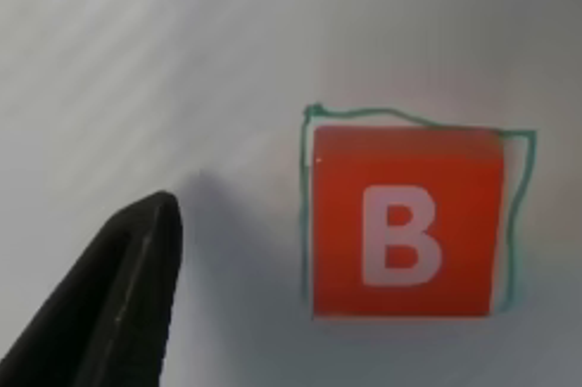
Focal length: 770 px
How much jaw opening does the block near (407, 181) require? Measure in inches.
~1.2 in.
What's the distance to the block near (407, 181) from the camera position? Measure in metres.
~0.121 m.
